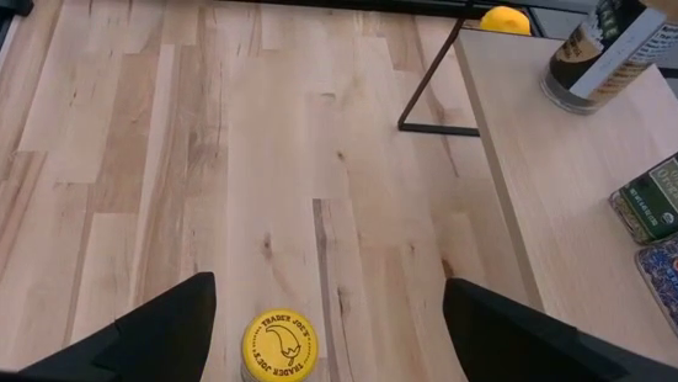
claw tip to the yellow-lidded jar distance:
15 cm.
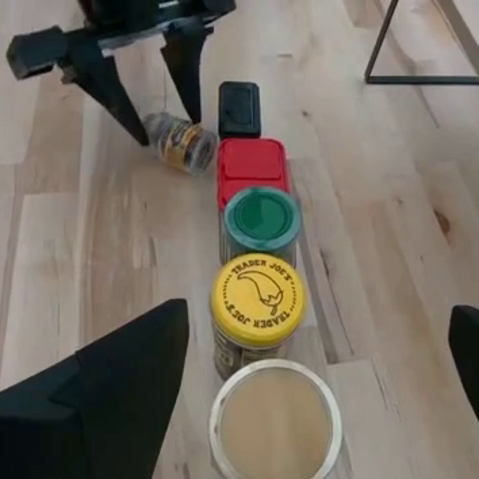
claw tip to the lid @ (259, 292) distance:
11 cm.
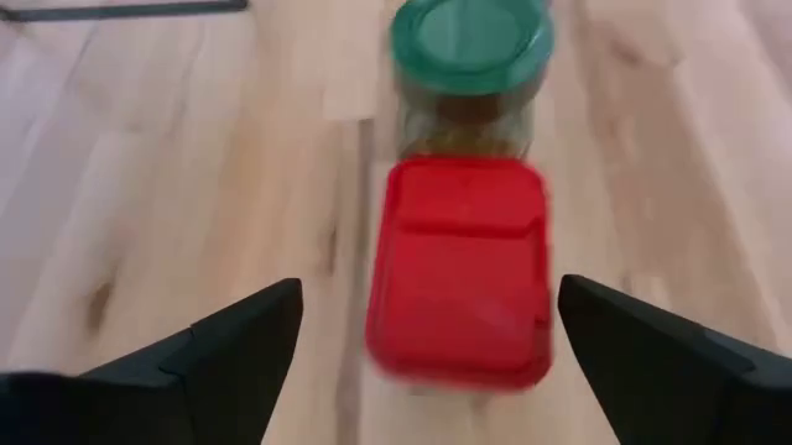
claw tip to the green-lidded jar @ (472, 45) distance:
7 cm.
